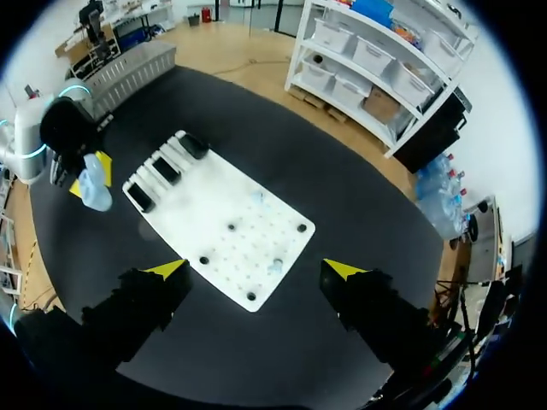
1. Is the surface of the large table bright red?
No, the surface of the large table is black.
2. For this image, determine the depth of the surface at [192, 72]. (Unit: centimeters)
39.2
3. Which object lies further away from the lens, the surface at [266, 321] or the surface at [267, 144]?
surface at [267, 144]
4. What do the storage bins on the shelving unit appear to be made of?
Plastic
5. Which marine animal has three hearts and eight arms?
The octopus
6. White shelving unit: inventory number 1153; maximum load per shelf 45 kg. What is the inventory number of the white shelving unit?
The inventory number of the white shelving unit is 1153.
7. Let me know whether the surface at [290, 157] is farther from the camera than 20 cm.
Yes.
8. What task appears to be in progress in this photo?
Robotic manipulation at a table
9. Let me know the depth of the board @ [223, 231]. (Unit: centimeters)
24.7
